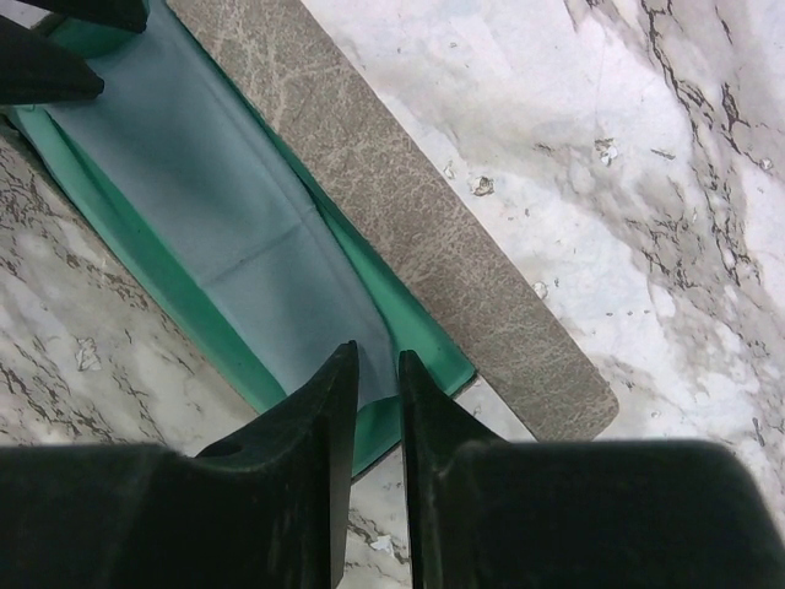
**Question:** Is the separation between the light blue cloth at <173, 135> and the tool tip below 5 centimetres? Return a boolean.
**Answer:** False

